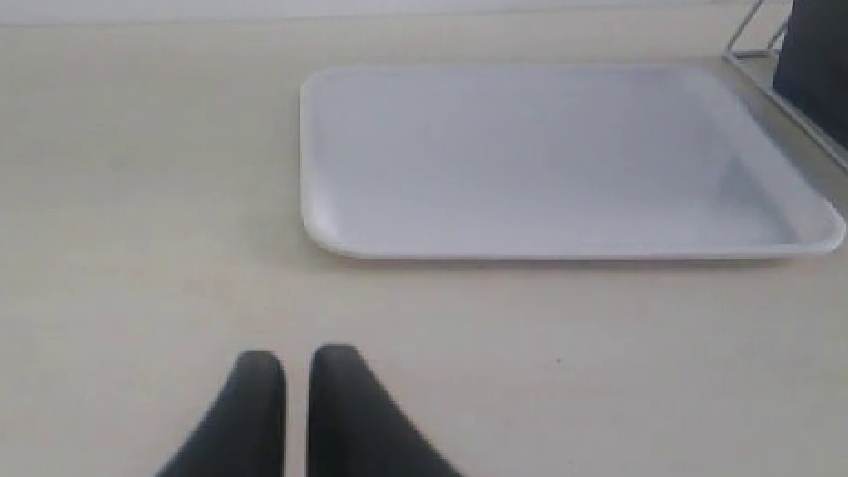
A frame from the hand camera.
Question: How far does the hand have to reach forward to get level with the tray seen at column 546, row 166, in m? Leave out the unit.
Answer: 0.377

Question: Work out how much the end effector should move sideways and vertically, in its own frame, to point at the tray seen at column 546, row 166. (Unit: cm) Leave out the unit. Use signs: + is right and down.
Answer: [13.8, 7.9]

